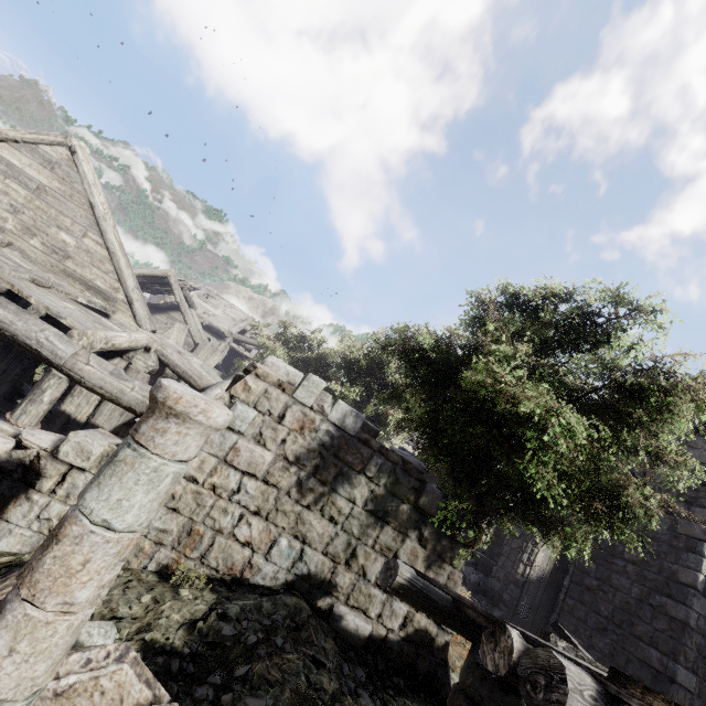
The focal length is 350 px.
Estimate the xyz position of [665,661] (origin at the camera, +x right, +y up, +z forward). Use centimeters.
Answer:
(735, -725, 830)

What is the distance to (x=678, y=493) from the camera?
10.0 metres

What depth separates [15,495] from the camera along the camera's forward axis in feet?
13.8

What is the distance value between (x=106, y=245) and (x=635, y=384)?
460 inches

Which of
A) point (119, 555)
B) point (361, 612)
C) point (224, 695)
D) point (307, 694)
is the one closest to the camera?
point (119, 555)

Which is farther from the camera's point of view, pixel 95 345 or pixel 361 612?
pixel 95 345

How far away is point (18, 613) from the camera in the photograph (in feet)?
6.82

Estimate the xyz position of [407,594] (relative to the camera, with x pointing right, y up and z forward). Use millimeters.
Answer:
(524, -2311, 3385)

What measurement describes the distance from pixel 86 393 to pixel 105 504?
750 centimetres

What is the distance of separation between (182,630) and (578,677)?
364 centimetres

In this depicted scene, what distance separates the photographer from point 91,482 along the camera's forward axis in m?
2.40

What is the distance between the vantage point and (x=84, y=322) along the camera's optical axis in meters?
7.04

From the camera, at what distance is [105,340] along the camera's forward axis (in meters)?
6.81

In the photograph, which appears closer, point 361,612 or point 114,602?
point 114,602

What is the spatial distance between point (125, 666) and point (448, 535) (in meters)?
4.50

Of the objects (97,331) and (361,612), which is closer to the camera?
(361,612)

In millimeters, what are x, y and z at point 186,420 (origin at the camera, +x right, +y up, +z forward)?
(-1164, -476, 2475)

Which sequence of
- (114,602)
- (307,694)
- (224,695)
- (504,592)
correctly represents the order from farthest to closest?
(504,592)
(114,602)
(307,694)
(224,695)

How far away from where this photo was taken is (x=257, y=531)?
4.98 m

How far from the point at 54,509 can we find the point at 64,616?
9.41ft

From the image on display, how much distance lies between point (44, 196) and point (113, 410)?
5.66m

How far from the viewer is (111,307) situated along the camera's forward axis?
8766mm

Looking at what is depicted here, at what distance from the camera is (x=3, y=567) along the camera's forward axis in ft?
12.7
